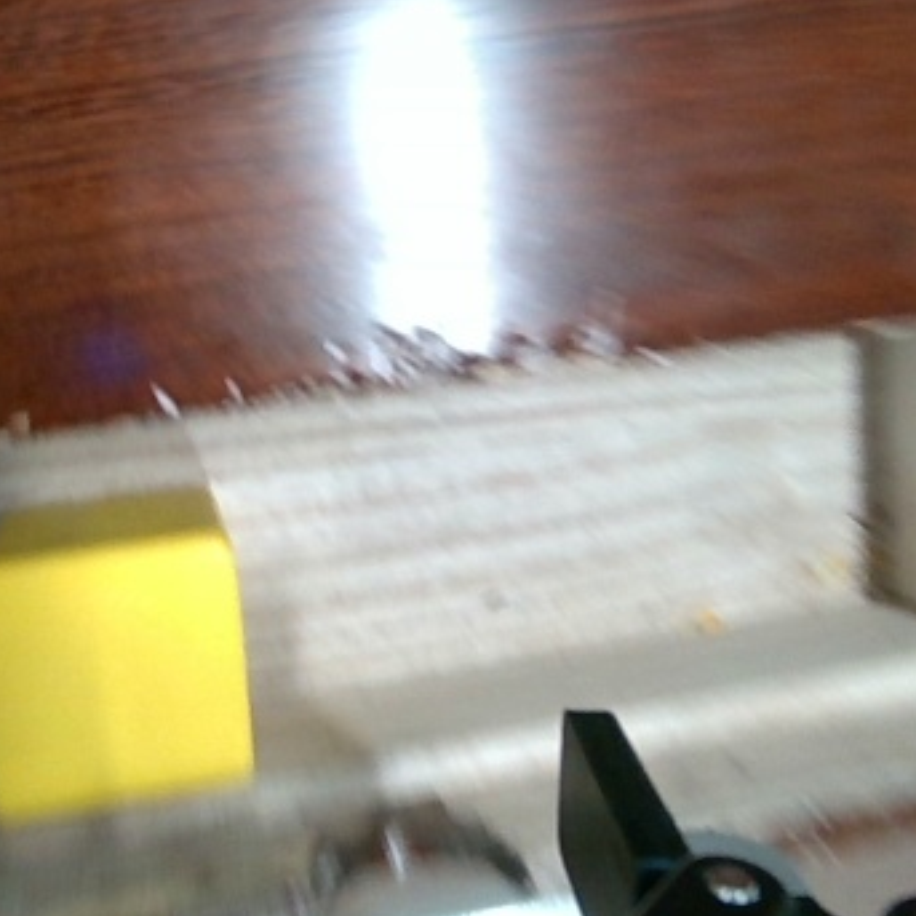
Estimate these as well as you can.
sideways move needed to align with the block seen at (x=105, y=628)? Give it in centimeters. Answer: About 3 cm to the left.
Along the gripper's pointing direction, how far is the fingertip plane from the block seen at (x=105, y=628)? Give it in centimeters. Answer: Something like 3 cm.
